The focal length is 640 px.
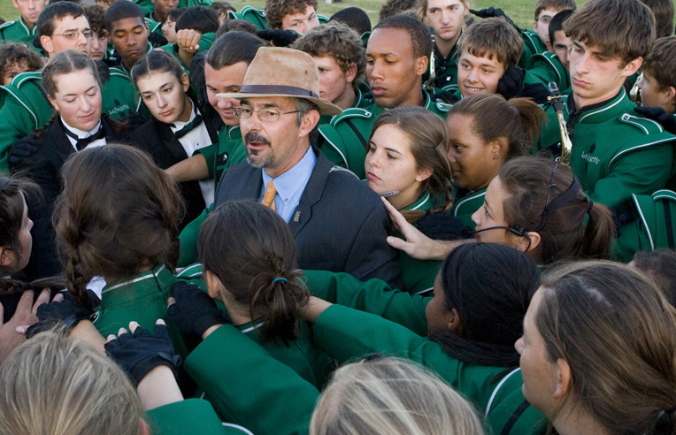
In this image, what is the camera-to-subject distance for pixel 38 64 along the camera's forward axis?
4.89 metres

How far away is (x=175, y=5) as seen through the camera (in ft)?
26.0

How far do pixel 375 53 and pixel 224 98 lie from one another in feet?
3.60

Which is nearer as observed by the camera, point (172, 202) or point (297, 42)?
point (172, 202)

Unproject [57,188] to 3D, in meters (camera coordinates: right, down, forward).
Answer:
(-1.71, -0.17, 3.83)

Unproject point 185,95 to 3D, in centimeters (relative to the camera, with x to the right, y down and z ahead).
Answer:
(-103, -83, 429)

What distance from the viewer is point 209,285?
7.21 ft

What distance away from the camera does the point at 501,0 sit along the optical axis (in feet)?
69.4

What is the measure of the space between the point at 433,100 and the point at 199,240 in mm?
2934

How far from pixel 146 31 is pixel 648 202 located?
171 inches

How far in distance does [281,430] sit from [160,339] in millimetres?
468

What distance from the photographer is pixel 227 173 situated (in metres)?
3.44

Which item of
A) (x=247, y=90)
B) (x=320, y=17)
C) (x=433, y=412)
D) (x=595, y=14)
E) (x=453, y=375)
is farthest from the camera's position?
(x=320, y=17)

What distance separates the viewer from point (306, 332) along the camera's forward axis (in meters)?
2.45

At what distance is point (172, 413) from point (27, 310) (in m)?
1.01

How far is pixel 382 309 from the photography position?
8.62ft

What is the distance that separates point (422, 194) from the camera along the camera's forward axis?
133 inches

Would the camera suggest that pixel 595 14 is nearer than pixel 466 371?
No

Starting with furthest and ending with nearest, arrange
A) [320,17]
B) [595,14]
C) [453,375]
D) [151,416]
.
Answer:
[320,17] → [595,14] → [453,375] → [151,416]

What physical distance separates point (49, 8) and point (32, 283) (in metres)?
3.37

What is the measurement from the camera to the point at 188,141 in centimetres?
432

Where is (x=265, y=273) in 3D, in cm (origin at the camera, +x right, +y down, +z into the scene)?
(-24, 18, 209)

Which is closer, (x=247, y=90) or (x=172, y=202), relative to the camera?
(x=172, y=202)
